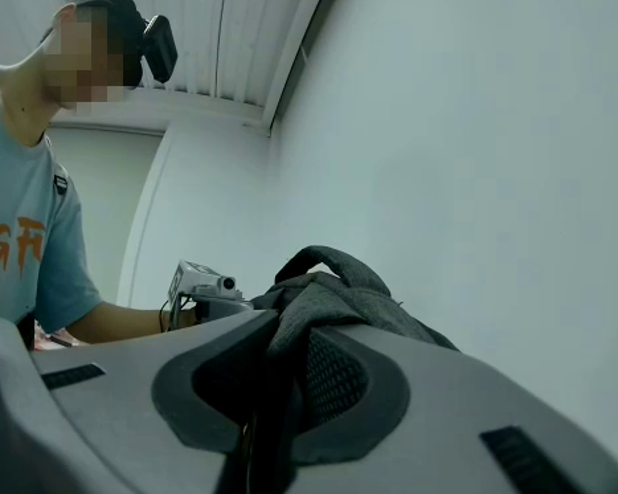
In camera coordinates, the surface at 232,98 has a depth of 1699 millimetres.
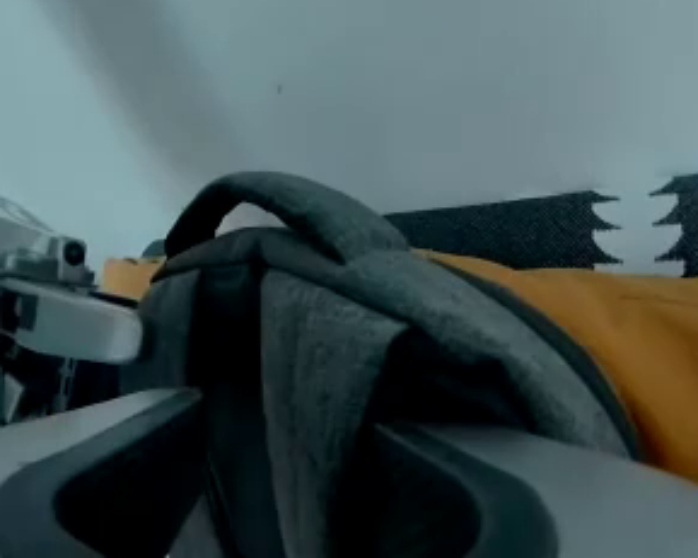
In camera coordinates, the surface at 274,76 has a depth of 249 millimetres.
